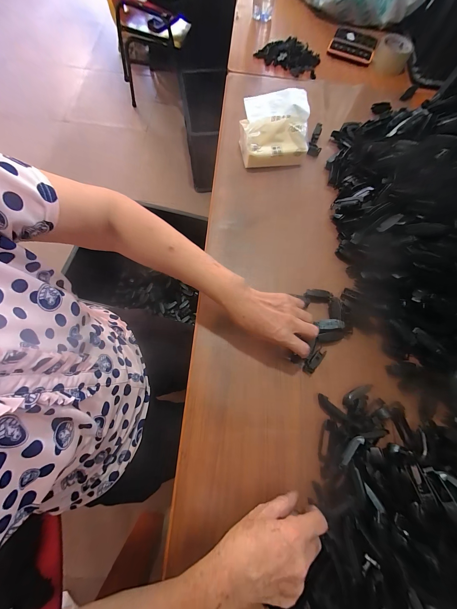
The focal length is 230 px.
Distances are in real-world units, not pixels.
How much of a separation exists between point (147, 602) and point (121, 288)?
99.7cm

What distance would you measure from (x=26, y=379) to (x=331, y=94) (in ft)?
2.877

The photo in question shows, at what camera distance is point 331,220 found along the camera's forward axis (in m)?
0.485

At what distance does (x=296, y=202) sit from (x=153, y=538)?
3.731 ft

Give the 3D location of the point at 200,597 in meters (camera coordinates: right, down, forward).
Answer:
(-0.027, 0.286, 0.220)

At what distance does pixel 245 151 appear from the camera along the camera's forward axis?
1.609 feet

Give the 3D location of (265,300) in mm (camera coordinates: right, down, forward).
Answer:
(55, -6, 334)

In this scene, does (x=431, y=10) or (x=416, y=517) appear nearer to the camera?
(x=416, y=517)

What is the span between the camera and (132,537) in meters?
0.775

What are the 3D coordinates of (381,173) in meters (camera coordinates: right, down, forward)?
(0.306, -0.261, 0.451)

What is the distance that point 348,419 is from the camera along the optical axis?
34.7cm

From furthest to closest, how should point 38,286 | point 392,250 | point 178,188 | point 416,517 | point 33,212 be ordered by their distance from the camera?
point 178,188 > point 392,250 > point 416,517 > point 38,286 > point 33,212

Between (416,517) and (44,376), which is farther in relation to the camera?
(416,517)

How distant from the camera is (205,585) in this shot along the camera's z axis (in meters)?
0.225

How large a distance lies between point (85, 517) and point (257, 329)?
35.60 inches

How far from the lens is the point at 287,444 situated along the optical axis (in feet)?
1.112

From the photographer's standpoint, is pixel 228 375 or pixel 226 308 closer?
pixel 226 308

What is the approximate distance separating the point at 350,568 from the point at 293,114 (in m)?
0.732

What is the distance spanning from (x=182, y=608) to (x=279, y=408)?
0.227 m

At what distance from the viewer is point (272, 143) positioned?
19.11 inches

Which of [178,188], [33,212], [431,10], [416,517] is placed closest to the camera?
[33,212]

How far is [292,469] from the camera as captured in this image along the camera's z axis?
0.327 metres

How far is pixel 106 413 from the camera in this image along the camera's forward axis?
0.324m
